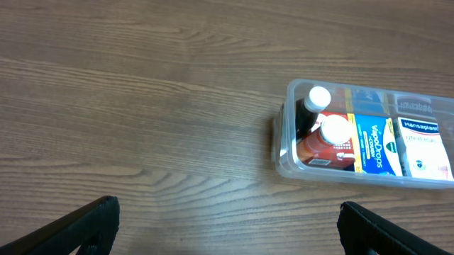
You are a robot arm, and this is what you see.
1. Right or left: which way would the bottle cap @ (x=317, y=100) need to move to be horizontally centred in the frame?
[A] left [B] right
A
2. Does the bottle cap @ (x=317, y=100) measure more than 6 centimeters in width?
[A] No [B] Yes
A
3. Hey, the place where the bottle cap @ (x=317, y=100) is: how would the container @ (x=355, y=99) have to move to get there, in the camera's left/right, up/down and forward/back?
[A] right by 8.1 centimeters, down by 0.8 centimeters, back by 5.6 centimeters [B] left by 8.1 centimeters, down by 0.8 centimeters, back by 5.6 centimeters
B
